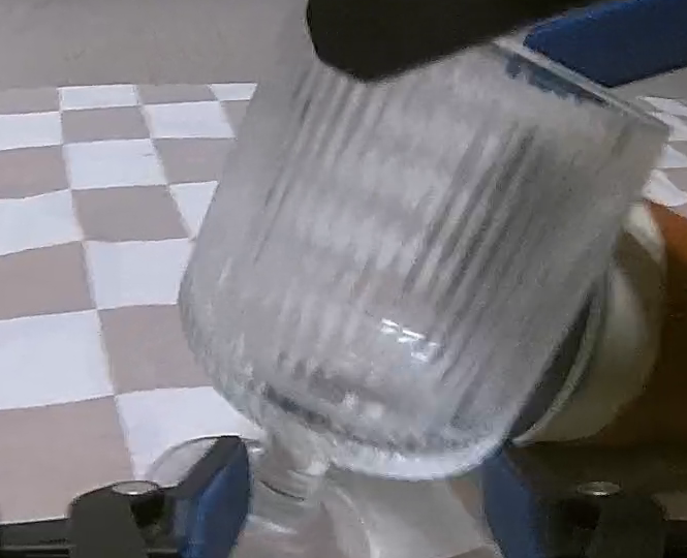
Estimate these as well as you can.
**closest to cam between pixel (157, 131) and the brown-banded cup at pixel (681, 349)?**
The brown-banded cup at pixel (681, 349).

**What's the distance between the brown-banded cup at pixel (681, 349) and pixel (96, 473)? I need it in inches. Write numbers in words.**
Six inches.

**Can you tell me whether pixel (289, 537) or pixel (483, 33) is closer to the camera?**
Pixel (483, 33).

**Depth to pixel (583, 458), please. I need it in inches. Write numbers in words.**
Nine inches.

